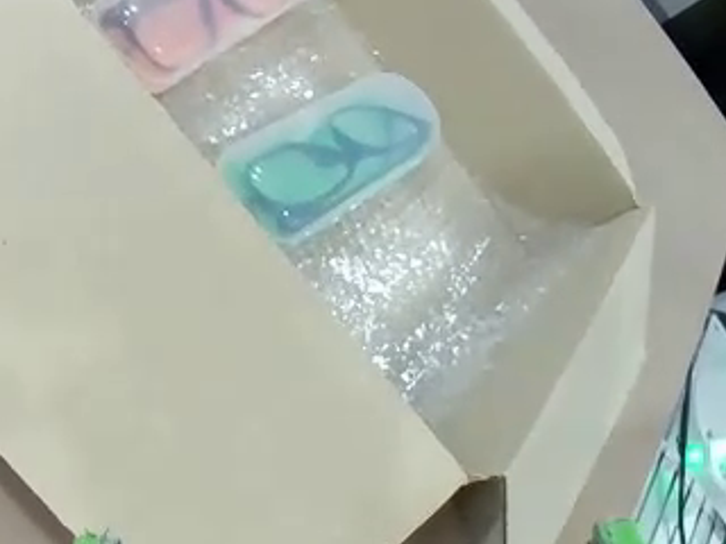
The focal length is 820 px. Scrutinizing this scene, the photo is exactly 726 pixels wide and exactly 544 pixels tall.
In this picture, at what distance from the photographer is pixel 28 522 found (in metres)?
0.307

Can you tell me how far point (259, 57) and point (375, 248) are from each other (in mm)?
130

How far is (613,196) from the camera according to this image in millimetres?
501

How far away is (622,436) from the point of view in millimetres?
559

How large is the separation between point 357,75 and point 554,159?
0.444 ft

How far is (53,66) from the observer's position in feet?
0.939

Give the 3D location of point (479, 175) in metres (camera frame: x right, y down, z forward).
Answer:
(0.077, -0.064, 0.542)

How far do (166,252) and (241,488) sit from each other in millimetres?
92

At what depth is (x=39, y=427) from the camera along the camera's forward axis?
0.277 metres

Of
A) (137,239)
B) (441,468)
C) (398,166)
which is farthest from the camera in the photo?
(398,166)

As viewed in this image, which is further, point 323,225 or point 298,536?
point 323,225

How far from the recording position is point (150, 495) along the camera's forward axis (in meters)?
0.287

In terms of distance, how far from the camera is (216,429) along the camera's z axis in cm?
29.6

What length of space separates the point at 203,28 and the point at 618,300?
0.885 feet

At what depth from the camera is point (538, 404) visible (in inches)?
14.11

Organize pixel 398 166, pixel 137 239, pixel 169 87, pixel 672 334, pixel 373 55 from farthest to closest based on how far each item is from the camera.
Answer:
pixel 672 334 → pixel 373 55 → pixel 398 166 → pixel 169 87 → pixel 137 239

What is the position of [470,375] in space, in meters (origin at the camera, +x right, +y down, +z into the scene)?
(0.056, 0.053, 0.423)

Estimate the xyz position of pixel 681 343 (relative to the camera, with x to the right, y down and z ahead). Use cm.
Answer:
(26.7, 5.7, 65.3)

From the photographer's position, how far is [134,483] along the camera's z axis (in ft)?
0.937

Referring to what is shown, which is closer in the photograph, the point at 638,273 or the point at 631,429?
the point at 638,273

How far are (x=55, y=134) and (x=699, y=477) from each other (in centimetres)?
79.7

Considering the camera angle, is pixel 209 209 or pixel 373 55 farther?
pixel 373 55

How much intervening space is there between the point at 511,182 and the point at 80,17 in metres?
0.319
